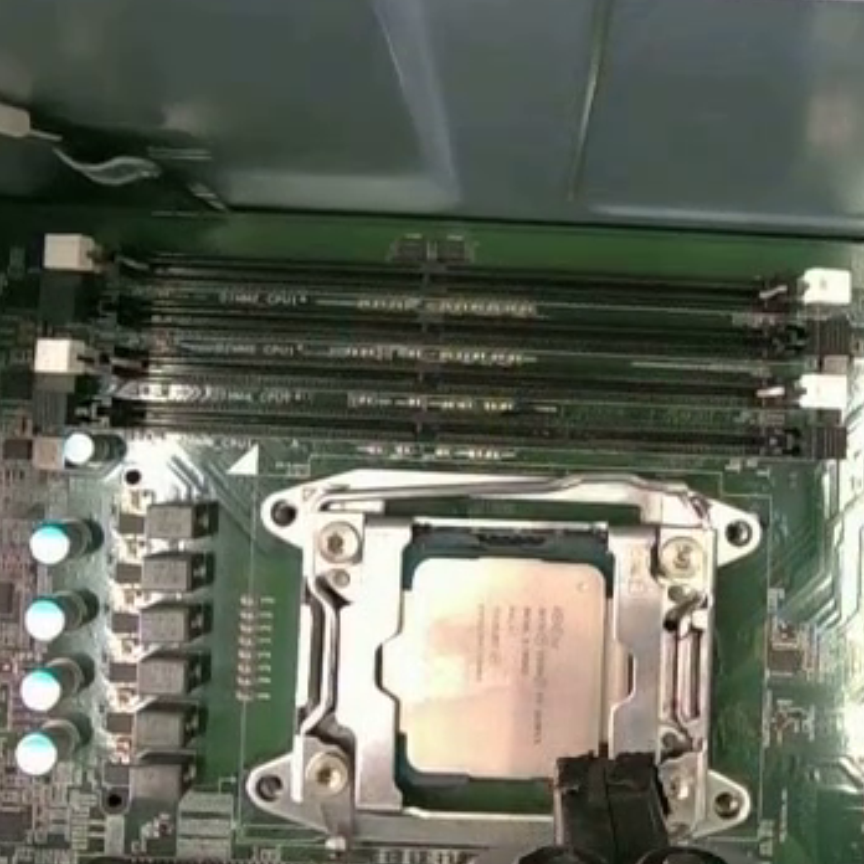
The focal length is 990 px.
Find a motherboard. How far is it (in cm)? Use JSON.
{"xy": [232, 549], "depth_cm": 20.3}
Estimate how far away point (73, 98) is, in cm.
15.7
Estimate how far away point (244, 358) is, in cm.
20.3
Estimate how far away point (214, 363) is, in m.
0.202
